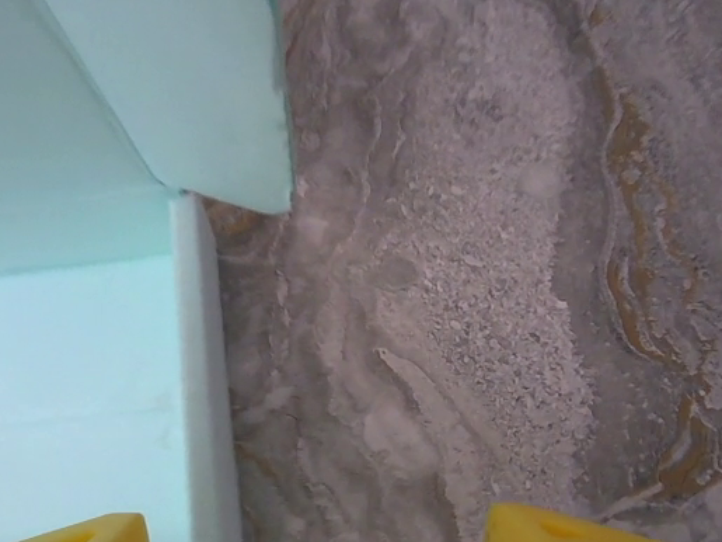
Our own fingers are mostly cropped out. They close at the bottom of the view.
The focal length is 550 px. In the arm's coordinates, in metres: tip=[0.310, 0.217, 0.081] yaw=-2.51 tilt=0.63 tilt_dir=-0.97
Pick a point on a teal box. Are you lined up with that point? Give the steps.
Teal box: at (45, 128)
Spot straight below the gripper: (311, 493)
Offset right in the picture ~ -0.046 m
Offset up in the picture ~ 0.069 m
Picture right, in the arm's axes = (cos(yaw), sin(yaw)) = (cos(-2.51), sin(-2.51)) = (-0.807, -0.590)
Picture up, in the arm's axes = (-sin(yaw), cos(yaw)) = (0.590, -0.807)
Move = offset right * picture right + offset up * picture up = -0.046 * (-0.807, -0.590) + 0.069 * (0.590, -0.807) = (0.078, -0.029) m
Target = tip + move = (0.310, 0.217) + (0.078, -0.029) = (0.388, 0.188) m
Length of the move = sqrt(0.078**2 + (-0.029)**2) = 0.083 m
Lined up (within 0.02 m)? 0.083 >= 0.02, so no
